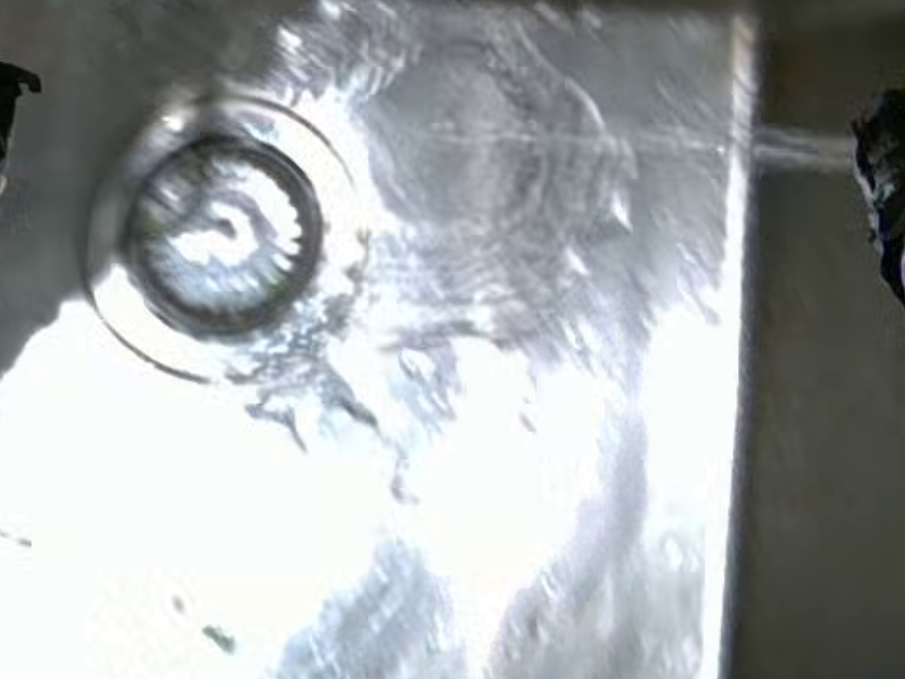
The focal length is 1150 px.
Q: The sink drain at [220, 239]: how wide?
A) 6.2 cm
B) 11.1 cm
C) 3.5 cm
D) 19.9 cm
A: B) 11.1 cm
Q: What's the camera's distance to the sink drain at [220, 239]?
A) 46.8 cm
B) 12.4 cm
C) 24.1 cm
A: A) 46.8 cm
